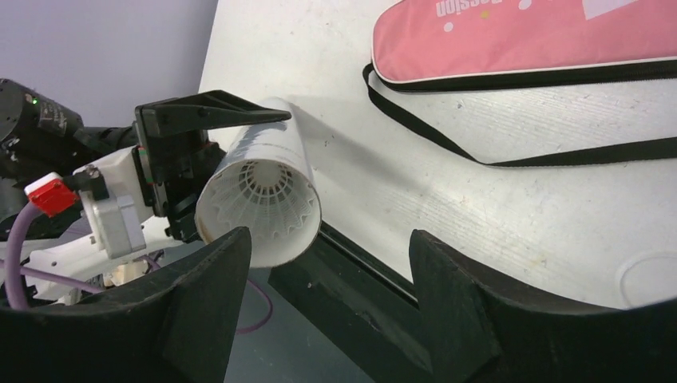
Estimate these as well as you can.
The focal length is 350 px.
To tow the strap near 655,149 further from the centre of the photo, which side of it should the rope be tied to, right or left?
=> right
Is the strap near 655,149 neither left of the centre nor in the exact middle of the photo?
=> yes
